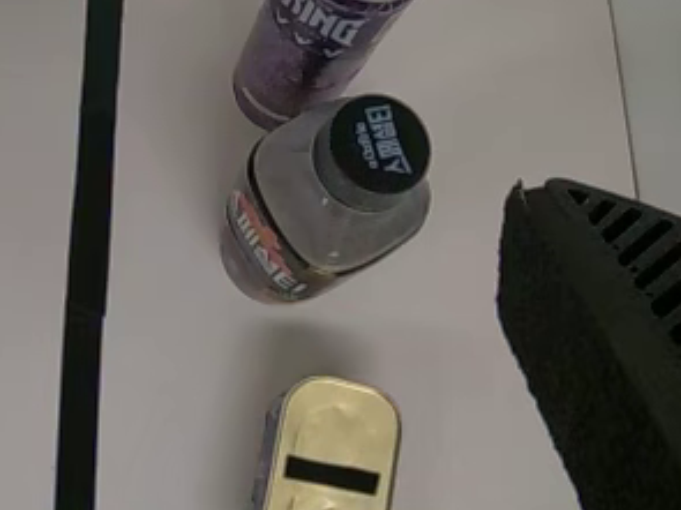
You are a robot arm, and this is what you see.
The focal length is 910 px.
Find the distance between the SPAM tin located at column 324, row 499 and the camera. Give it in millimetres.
411 millimetres
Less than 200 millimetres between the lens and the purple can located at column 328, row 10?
no
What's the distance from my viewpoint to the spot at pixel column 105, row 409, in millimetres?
435 millimetres
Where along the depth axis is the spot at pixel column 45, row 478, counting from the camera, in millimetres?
420 millimetres
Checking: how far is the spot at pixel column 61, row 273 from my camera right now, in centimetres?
44.2 centimetres
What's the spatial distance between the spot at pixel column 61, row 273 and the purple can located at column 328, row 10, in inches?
7.5 inches
